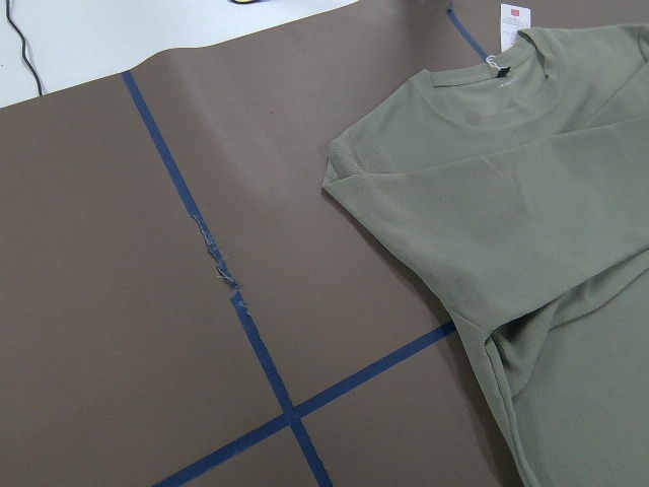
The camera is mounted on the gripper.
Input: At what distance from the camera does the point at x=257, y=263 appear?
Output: 431 mm or so.
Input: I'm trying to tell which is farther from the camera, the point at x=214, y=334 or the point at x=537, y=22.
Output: The point at x=537, y=22 is the farther one.
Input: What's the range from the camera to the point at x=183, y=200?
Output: Estimated at 451 mm.
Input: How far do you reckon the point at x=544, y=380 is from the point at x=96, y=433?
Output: I'd say 368 mm.
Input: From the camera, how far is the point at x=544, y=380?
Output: The depth is 410 mm.
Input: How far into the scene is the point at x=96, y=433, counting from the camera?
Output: 358 mm or so.
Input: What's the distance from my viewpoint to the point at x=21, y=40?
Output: Estimated at 652 mm.
